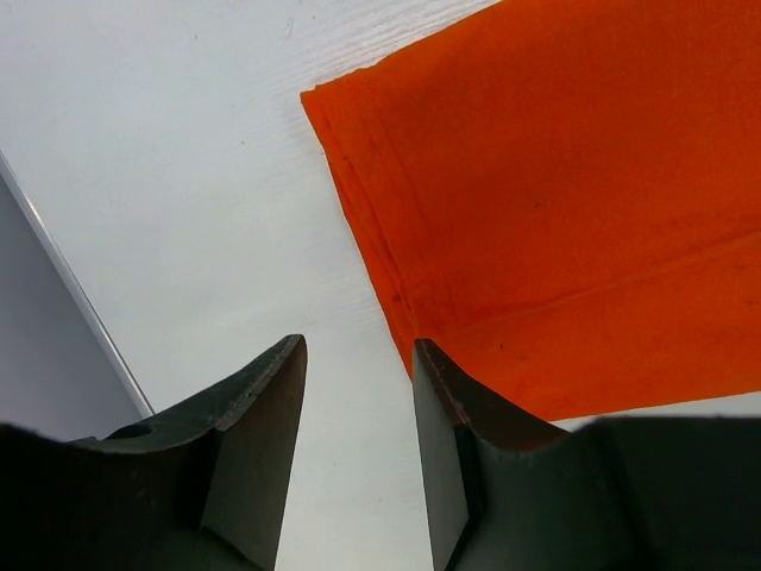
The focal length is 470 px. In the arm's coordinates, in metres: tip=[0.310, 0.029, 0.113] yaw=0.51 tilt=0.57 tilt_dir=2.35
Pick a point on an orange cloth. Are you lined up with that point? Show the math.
Orange cloth: pixel (545, 167)
Where the gripper would land: (397, 265)
Offset right in the image ≈ 0.066 m
Offset up in the image ≈ 0.050 m
Image right, in the arm's axes = (cos(yaw), sin(yaw)) = (cos(0.51), sin(0.51)) = (0.873, 0.488)
Image up, in the arm's axes = (-sin(yaw), cos(yaw)) = (-0.488, 0.873)
Move = offset right × image right + offset up × image up = 0.066 × (0.873, 0.488) + 0.050 × (-0.488, 0.873) = (0.033, 0.076) m
New position = tip + move = (0.310, 0.029) + (0.033, 0.076) = (0.343, 0.105) m
Distance to move = √(0.033² + 0.076²) = 0.083 m
Lined up (within 0.02 m)? 0.083 ≥ 0.02, so no
